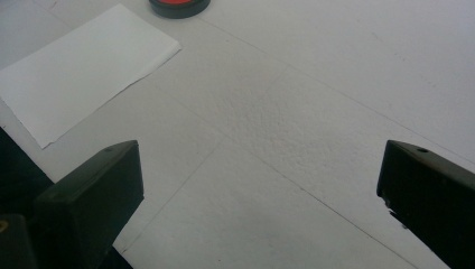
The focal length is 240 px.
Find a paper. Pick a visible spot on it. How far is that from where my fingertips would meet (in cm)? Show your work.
Where the fingertips would meet: pixel (256, 148), depth ≈ 11.2 cm
Paper: pixel (63, 81), depth ≈ 22.2 cm
Ahead = object depth - fingertip depth = 22.2 - 11.2 = 11.0 cm
Right of the fingertips ≈ -16.9 cm
Down from the fingertips ≈ -5.5 cm
Distance = sqrt(ahead^2 + right^2 + down^2) = sqrt(11.0^2 + (-16.9)^2 + (-5.5)^2) = 20.9 cm
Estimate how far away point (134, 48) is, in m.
0.239
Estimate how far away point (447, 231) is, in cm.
6.5
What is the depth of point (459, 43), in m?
0.232
